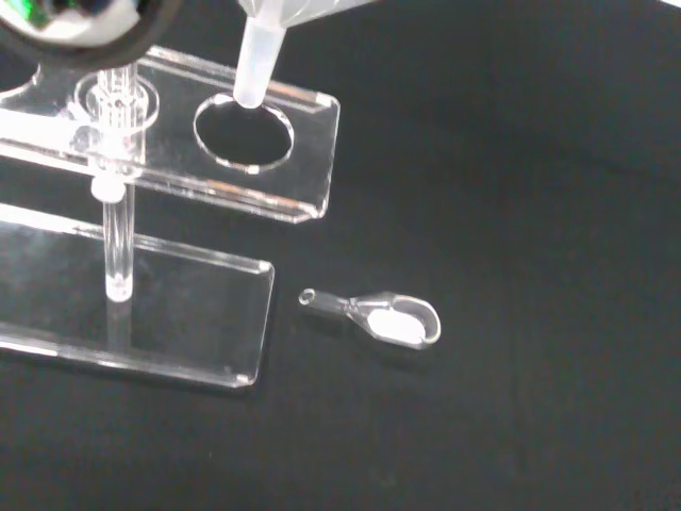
Q1. From this vantage point, how far off is the spot at (540, 393)?
A1. 49.3 centimeters.

Q2. From this vantage point, how far off is the spot at (547, 169)?
A2. 62.9 centimeters.

Q3. From this vantage point, how far off is the spot at (554, 212)?
A3. 60.1 centimeters.

Q4. From this vantage point, how far off is the spot at (346, 404)?
A4. 44.4 centimeters.

Q5. From this vantage point, how far off is the spot at (472, 28)?
A5. 71.7 centimeters.

